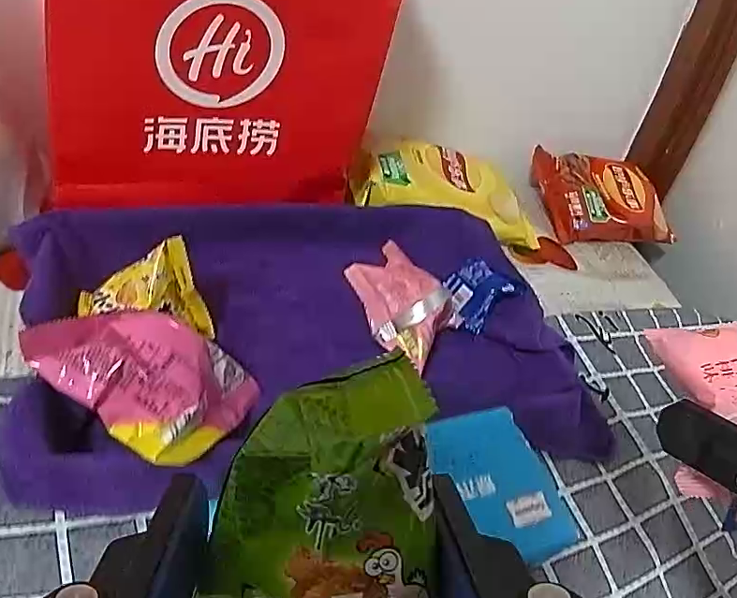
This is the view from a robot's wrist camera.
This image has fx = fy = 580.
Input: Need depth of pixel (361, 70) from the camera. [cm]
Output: 38.1 cm
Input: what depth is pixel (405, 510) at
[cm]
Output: 9.4 cm
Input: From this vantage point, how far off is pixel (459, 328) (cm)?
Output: 42.3 cm
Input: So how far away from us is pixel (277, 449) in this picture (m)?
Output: 0.096 m
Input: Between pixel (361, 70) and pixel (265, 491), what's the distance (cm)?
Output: 34.5 cm
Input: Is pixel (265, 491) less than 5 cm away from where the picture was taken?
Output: nope
